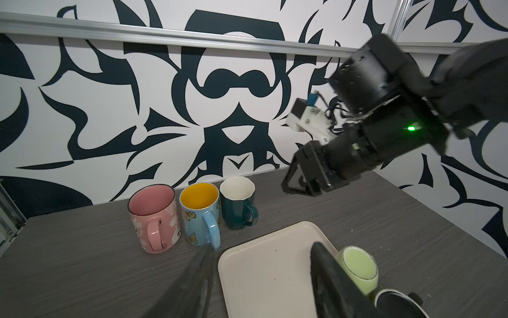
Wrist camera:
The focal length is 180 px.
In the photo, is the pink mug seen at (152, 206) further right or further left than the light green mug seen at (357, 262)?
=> Left
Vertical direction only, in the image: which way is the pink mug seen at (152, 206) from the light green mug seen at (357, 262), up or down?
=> Up
